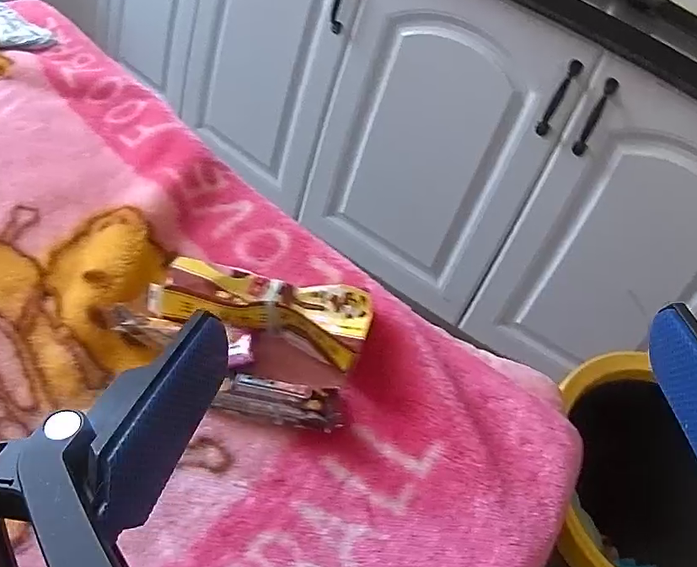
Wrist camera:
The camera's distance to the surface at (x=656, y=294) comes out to 73.2 cm.
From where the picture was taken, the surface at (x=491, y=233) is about 85.2 cm away.
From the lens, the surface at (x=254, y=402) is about 26.4 cm away.
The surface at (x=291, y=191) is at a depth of 107.7 cm.
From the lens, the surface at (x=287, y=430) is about 27.0 cm away.
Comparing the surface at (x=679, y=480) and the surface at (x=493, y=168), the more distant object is the surface at (x=493, y=168).
